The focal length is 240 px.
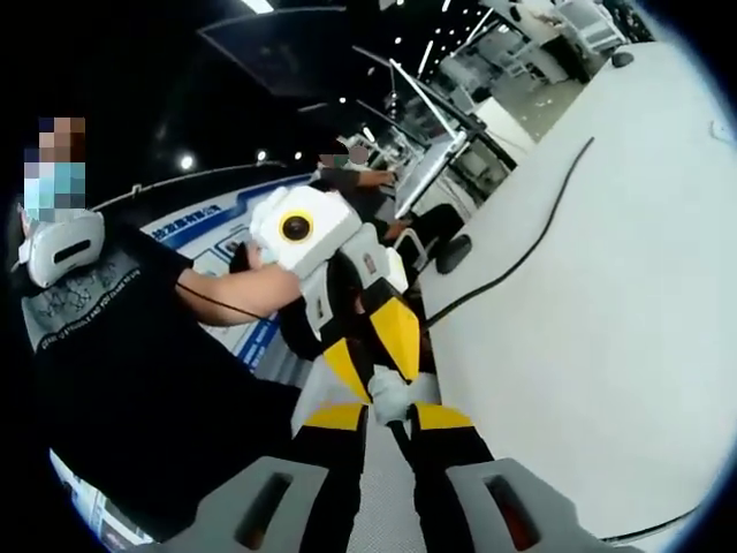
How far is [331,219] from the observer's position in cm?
17.5

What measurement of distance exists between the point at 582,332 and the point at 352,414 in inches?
8.75

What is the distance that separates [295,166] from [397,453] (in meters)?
4.341

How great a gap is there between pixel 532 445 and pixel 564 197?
0.345 m

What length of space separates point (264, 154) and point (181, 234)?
2035mm

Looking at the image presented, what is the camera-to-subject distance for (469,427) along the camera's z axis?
74mm

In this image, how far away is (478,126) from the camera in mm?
512

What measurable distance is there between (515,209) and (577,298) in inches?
10.11

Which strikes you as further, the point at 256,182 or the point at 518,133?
the point at 256,182

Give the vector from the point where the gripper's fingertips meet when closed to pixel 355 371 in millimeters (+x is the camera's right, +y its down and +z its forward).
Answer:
(-19, -11, 14)

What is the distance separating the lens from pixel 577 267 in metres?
0.214

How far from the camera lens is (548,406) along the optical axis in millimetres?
163

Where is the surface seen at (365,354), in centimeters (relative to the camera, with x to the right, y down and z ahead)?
(-0.9, 4.4, 15.3)

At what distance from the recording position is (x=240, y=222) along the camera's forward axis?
2.065 metres

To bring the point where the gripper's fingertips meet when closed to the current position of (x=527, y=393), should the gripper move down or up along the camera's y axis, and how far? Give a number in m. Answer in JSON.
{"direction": "down", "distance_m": 0.044}

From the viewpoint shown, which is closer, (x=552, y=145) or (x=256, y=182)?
(x=552, y=145)

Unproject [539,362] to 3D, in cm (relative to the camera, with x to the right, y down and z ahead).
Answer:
(16.2, 7.7, 20.1)

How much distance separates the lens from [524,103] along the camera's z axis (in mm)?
2466

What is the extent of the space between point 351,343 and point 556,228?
1.043ft

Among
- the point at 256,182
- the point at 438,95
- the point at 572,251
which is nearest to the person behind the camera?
the point at 572,251

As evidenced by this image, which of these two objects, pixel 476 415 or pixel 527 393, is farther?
pixel 476 415

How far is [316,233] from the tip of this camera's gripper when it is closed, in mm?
126

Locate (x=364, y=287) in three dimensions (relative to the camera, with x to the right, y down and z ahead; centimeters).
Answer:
(-1.1, 0.1, 17.0)

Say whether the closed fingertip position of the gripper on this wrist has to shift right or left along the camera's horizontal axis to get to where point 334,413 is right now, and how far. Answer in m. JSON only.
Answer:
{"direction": "left", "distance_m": 0.023}

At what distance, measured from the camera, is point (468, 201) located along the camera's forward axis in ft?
5.590

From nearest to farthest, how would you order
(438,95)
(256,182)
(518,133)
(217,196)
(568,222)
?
1. (568,222)
2. (438,95)
3. (518,133)
4. (217,196)
5. (256,182)

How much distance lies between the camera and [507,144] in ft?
4.436
